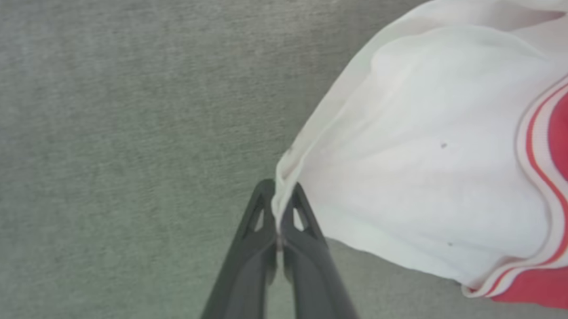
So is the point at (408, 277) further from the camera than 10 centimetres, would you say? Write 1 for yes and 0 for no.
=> 1
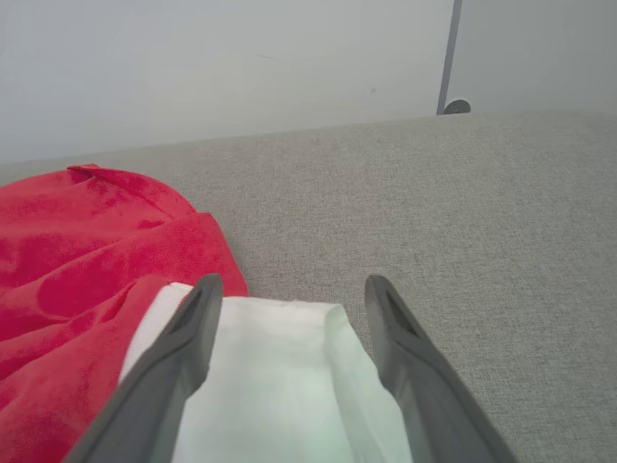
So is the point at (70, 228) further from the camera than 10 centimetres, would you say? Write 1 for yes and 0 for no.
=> 1
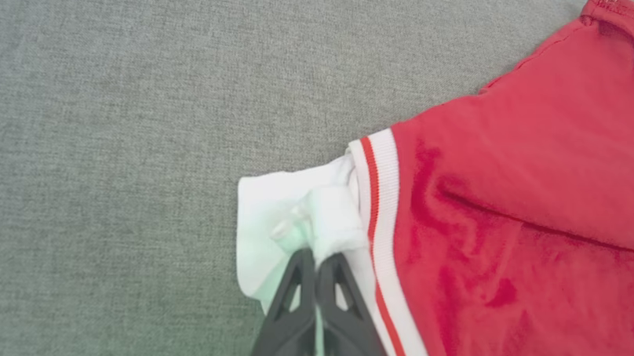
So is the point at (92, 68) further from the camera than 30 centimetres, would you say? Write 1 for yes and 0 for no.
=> 0
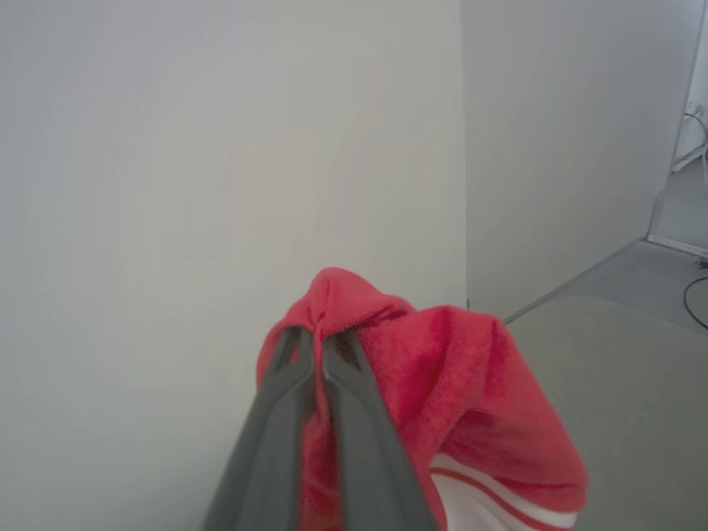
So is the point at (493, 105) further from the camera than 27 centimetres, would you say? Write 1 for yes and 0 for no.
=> 1
